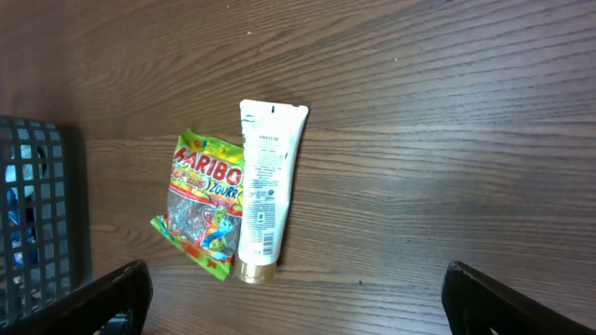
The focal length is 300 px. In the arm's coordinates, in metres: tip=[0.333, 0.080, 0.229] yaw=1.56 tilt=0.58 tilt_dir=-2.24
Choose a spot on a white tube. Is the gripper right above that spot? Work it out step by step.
White tube: pixel (272, 120)
Spot straight below the gripper: (406, 183)
Error right in the picture: about -0.143 m
Error up in the picture: about 0.066 m
Picture right, in the arm's axes = (cos(yaw), sin(yaw)) = (cos(1.56), sin(1.56)) = (0.011, 1.000)
Picture up, in the arm's axes = (-sin(yaw), cos(yaw)) = (-1.000, 0.011)
Move = error right * picture right + error up * picture up = -0.143 * (0.011, 1.000) + 0.066 * (-1.000, 0.011) = (-0.068, -0.142) m
Target = tip + move = (0.333, 0.080) + (-0.068, -0.142) = (0.265, -0.062) m
Length of the move = sqrt((-0.068)^2 + (-0.142)^2) = 0.157 m
Lined up (within 0.02 m)? 0.157 >= 0.02, so no
